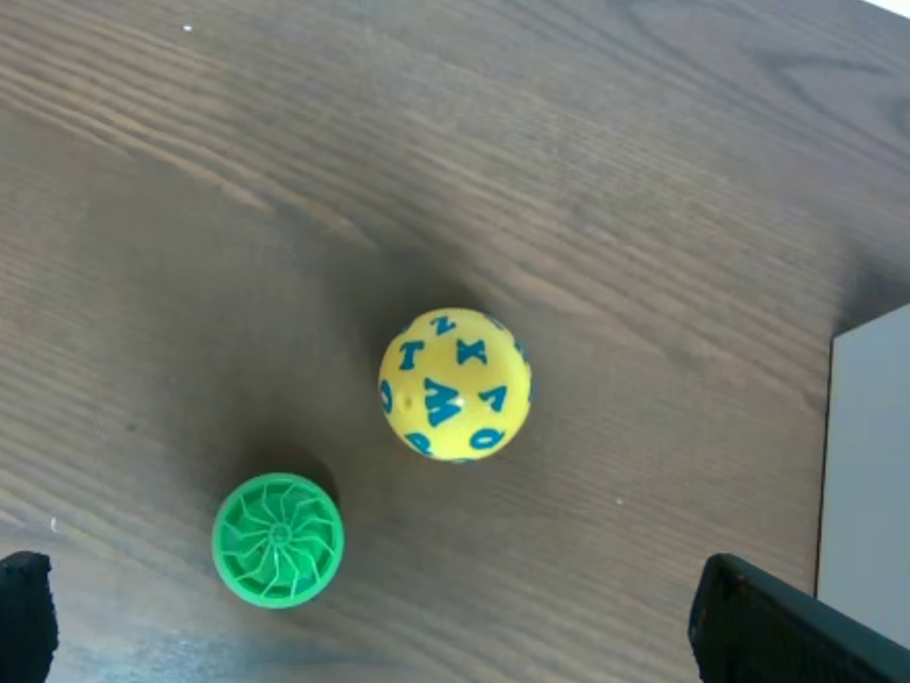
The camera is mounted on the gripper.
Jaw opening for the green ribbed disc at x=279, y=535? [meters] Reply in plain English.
Something like 0.051 m.

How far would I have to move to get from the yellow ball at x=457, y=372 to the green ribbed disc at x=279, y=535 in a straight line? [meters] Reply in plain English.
Roughly 0.094 m.

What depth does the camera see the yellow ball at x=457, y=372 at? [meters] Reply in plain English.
That's 0.258 m.

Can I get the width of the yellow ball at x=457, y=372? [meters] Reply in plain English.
I'd estimate 0.060 m.

